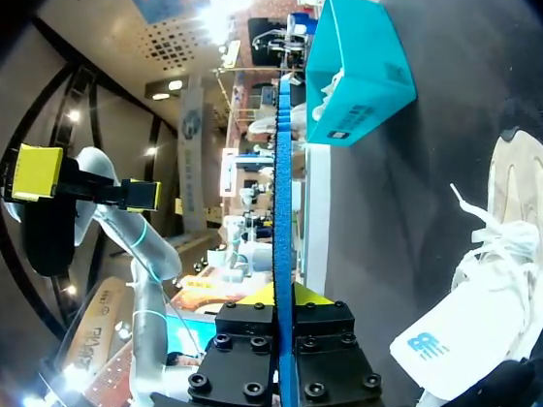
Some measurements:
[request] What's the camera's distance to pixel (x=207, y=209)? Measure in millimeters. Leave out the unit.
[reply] 6972
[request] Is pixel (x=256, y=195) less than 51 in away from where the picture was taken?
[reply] Nope
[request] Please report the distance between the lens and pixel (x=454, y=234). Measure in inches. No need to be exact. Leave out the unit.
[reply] 7
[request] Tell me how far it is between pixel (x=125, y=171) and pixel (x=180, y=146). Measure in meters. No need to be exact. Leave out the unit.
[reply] 2.12
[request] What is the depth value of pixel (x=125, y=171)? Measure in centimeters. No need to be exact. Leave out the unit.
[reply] 508
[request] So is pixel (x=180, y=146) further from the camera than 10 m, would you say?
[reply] Nope
